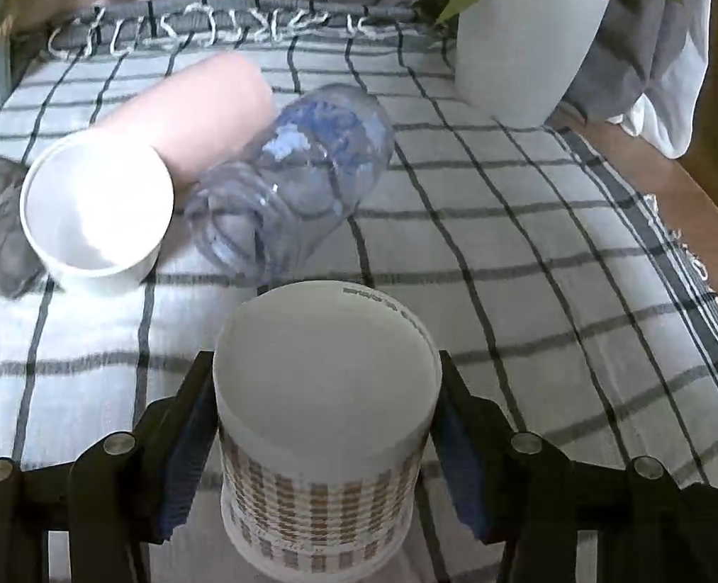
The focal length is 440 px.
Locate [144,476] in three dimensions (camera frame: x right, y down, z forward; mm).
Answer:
(-39, 35, 68)

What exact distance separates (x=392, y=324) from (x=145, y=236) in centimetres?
11.6

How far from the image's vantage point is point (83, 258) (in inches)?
5.74

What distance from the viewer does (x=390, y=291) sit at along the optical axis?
23.0cm

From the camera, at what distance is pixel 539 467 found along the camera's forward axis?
0.239ft

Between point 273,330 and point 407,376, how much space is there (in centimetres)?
3.1

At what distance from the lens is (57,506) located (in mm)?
60

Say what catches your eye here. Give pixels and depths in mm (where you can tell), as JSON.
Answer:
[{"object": "clear plastic cup", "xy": [299, 180]}, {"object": "paper cup", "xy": [324, 436], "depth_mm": 82}, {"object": "white plant pot", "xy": [526, 39], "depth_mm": 306}, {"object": "pink-and-white cup", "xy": [199, 112], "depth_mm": 214}, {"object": "checked cloth", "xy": [540, 265], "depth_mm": 261}]

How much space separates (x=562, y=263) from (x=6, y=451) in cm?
32.9

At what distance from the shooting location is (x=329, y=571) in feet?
0.367

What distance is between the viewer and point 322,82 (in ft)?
1.202

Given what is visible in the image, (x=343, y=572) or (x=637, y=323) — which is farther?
(x=637, y=323)

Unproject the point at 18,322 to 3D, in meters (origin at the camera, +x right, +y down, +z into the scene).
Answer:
(-0.173, 0.021, 0.173)

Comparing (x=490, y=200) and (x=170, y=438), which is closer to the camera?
(x=170, y=438)

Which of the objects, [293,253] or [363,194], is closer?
[293,253]

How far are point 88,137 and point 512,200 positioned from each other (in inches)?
10.66

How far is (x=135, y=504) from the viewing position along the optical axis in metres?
0.063

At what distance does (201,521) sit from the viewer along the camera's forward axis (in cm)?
14.3
